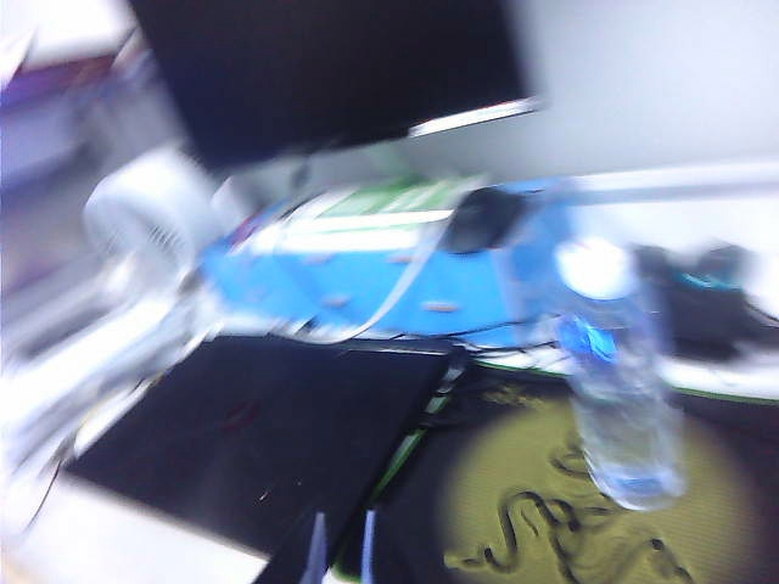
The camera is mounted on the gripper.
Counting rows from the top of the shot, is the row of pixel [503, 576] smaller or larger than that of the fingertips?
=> Larger
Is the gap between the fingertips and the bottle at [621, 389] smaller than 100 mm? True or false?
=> False
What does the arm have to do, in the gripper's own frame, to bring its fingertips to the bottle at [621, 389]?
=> Right 139 mm, down 142 mm and forward 193 mm
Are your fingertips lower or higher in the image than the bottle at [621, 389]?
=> Lower
